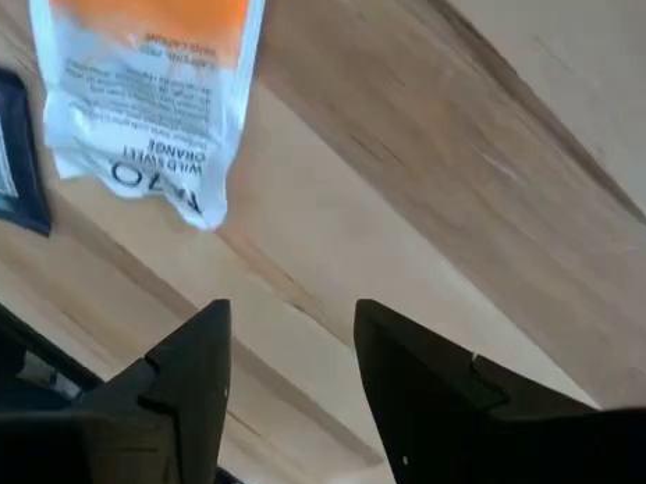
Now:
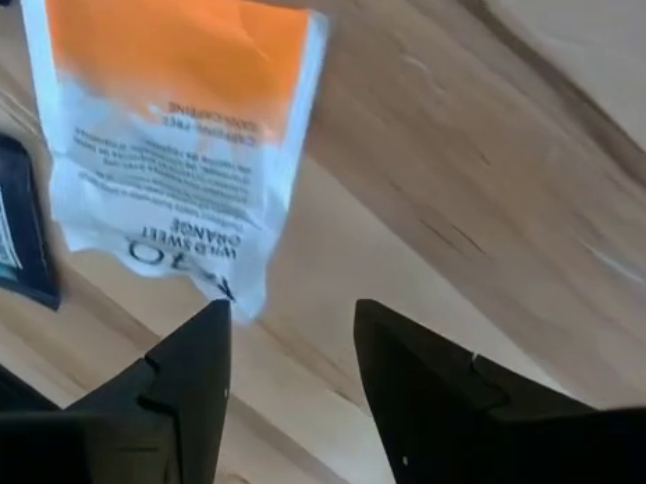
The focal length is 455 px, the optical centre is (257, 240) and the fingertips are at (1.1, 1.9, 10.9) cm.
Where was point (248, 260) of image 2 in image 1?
[212, 175]
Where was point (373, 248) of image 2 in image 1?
[313, 161]
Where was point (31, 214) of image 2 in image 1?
[26, 145]
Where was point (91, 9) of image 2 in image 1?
out of view
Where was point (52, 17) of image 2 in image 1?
out of view
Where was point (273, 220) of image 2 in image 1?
[231, 137]
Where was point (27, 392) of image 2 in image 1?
[20, 328]
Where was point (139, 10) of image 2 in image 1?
out of view
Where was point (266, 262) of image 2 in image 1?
[226, 175]
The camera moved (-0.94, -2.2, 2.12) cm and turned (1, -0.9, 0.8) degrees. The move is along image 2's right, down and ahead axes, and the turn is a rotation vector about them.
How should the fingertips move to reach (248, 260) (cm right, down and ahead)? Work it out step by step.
In image 1: (212, 175)
Lens distortion: small
Without the rotation = (212, 175) rotated by (-1, 0.9, -0.8) degrees = (218, 184)
Shift in y = 184 - 260 = -76 px
Pixels from centre = 184 - 240 = -56 px
Depth = (focal length * move down - pixels from centre * move ahead) / shift = (455 * (-2.2) - (-56) * 2.12) / (-76) = (-1001 - (-118.72)) / (-76) = -882.28 / (-76) = 11.6 cm
Right of the camera = (x - centre x) * depth / focal length = (248 - 257) * 11.6 / 455 = -0.2 cm
Down from the camera = (y - centre y) * depth / focal length = (260 - 240) * 11.6 / 455 = 0.5 cm
From the fingertips = (right, down, depth) - fingertips = (-0.2, 0.5, 11.6) - (1.1, 1.9, 10.9) = (-1.3, -1.4, 0.7) cm
Between the fingers? maybe
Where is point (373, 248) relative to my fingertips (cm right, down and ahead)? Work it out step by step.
In image 1: (313, 161)
Lens distortion: small
Without the rotation = (313, 161) rotated by (-1, 0.9, -0.8) degrees = (319, 168)
Shift in y = 168 - 248 = -80 px
Pixels from centre = 168 - 240 = -72 px
Depth = (focal length * move down - pixels from centre * move ahead) / shift = (455 * (-2.2) - (-72) * 2.12) / (-80) = (-1001 - (-152.64)) / (-80) = -848.36 / (-80) = 10.6 cm
Right of the camera = (x - centre x) * depth / focal length = (373 - 257) * 10.6 / 455 = 2.7 cm
Down from the camera = (y - centre y) * depth / focal length = (248 - 240) * 10.6 / 455 = 0.2 cm
From the fingertips = (right, down, depth) - fingertips = (2.7, 0.2, 10.6) - (1.1, 1.9, 10.9) = (1.6, -1.7, -0.3) cm
Between the fingers? maybe
